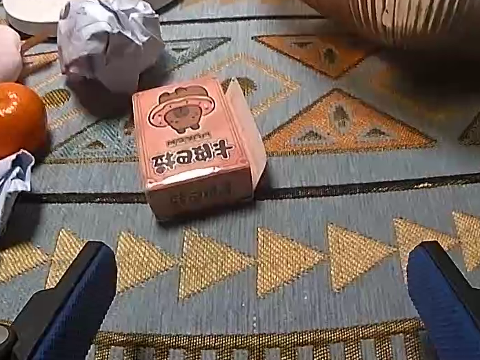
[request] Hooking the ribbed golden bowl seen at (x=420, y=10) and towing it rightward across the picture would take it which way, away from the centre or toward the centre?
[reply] away from the centre
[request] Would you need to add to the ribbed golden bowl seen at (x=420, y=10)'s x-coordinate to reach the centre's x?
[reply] no
